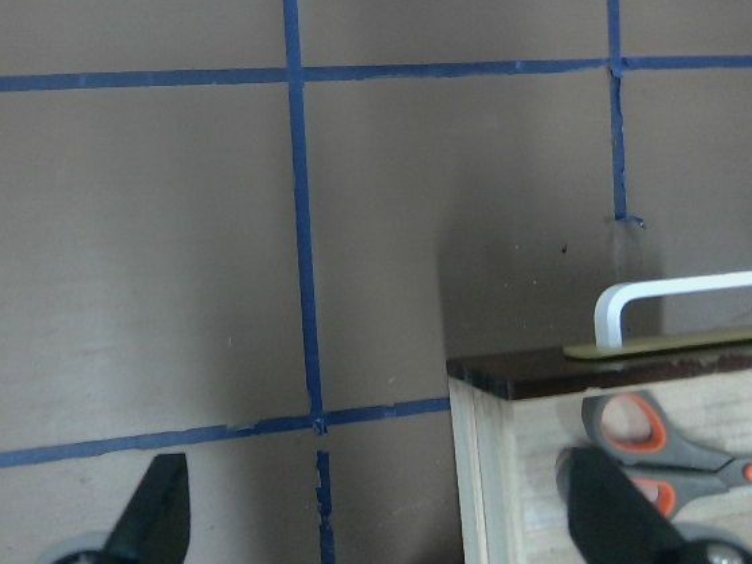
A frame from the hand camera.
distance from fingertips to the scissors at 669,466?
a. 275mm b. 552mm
a
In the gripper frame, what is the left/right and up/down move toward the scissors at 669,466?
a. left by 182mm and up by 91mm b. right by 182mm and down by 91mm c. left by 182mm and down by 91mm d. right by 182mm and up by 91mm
b
